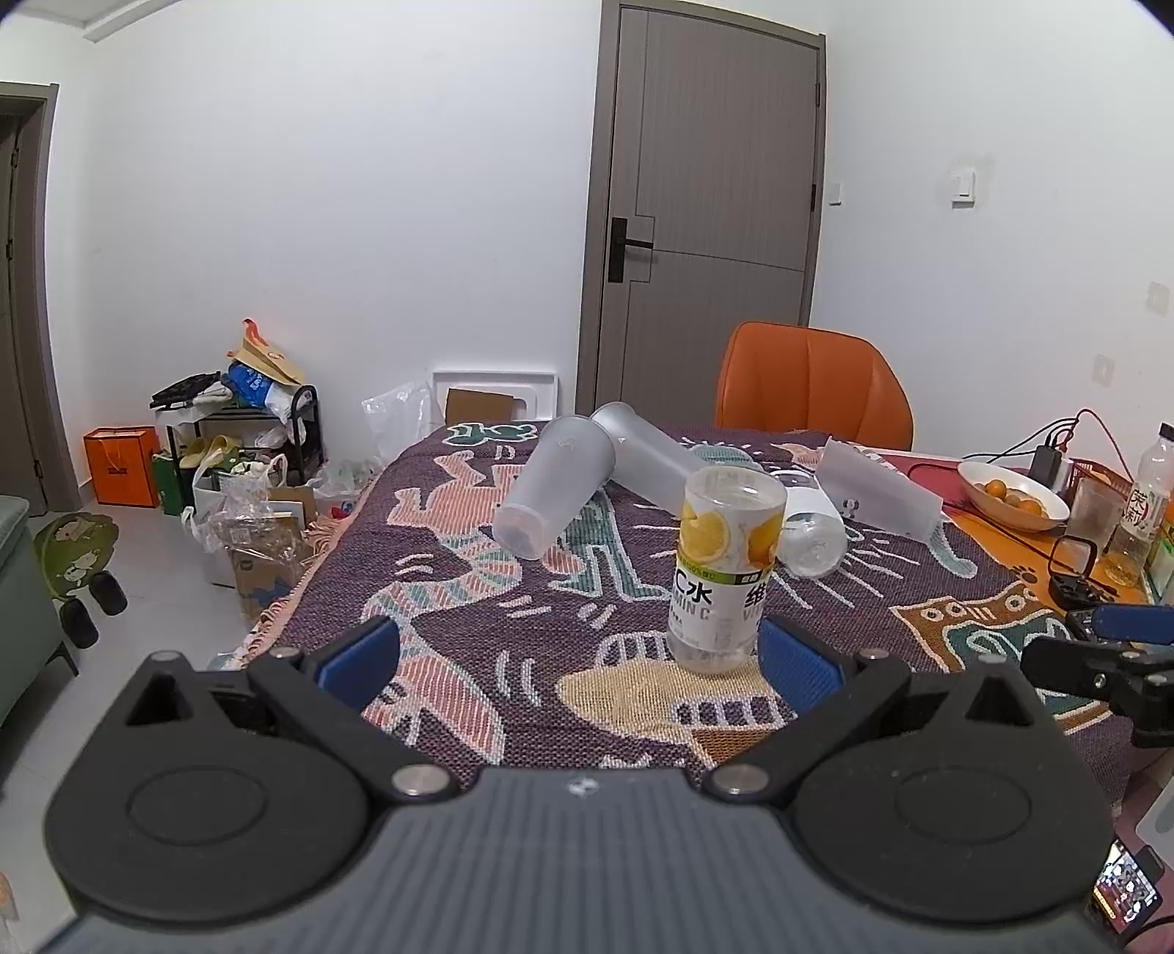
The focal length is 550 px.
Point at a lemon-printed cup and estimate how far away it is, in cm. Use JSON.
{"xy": [731, 514], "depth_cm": 27.9}
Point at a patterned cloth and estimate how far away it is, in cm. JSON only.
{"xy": [544, 660], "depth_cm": 33.5}
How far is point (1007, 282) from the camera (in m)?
0.876
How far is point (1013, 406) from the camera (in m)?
0.912
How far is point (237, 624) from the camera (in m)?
1.312
